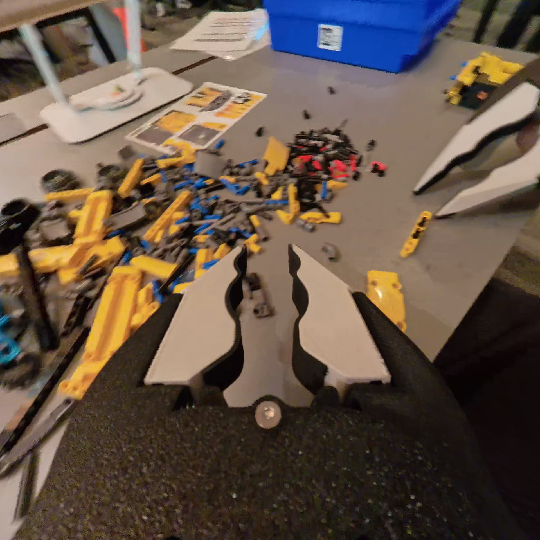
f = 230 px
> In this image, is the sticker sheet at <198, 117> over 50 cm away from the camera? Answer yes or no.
No
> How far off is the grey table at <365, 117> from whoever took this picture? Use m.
0.32 m from the camera.
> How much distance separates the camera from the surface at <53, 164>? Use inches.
The camera is 12 in from the surface at <53, 164>.
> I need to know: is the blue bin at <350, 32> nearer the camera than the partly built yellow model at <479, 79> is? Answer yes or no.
No
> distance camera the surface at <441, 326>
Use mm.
Close to 167 mm.
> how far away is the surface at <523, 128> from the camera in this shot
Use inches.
Estimated at 8 in.
